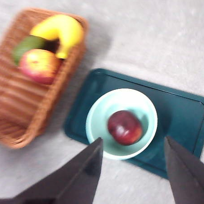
**Follow the gripper's pointing line: does it get within 4 cm of the plum near (125, 127)? Yes or no?**
no

**Along the approach axis, how far is the plum near (125, 127) ahead of the jaws?**
approximately 18.7 cm

